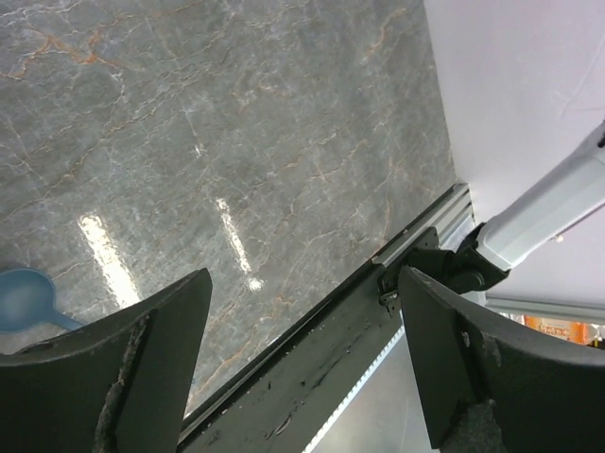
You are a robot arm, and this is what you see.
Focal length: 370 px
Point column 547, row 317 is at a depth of 29.9 in.
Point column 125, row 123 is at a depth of 11.3 in.
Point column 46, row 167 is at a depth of 9.8 in.
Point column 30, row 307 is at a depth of 9.2 in.
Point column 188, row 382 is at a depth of 4.7 in.
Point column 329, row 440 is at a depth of 18.0 in.
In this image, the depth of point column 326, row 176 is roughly 18.2 in.
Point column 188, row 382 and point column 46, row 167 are 8.3 in apart.
